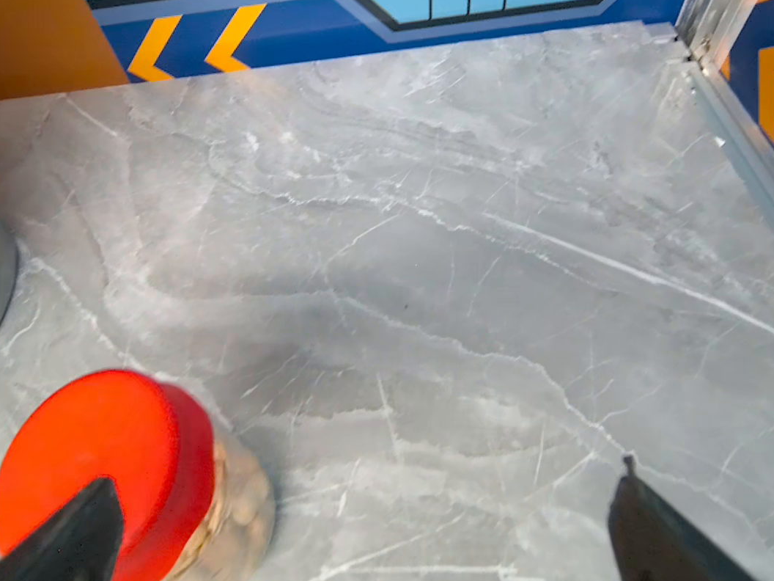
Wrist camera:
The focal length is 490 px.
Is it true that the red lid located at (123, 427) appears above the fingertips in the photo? yes
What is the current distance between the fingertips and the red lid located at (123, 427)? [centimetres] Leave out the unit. 11.9
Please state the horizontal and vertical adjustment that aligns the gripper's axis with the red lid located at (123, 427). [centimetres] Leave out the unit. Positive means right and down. [-8.7, 5.1]
